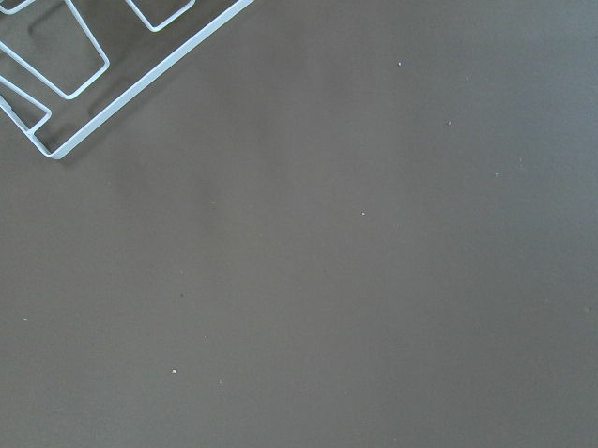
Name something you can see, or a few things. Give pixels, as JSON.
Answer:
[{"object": "wire rack", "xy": [84, 55]}]

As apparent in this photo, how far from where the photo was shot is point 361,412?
365 mm

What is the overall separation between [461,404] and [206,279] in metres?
0.24

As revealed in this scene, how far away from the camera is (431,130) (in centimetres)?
37.7

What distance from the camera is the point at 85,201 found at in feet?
1.17

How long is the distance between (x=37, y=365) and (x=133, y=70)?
25.3cm

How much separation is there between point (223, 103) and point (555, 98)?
290 mm

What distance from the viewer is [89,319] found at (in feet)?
1.16

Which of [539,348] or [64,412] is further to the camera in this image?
[539,348]

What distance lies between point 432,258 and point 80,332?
298 mm

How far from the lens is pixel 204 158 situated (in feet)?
1.20

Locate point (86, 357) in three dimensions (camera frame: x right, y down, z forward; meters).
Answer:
(-0.172, 0.109, 0.353)

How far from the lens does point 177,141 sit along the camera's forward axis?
36.4cm

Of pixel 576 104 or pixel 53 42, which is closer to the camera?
pixel 53 42

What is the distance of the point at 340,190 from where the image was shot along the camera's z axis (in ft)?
1.22

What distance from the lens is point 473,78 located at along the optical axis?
381 millimetres

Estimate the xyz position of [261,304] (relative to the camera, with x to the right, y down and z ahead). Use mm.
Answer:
(-31, 67, 363)
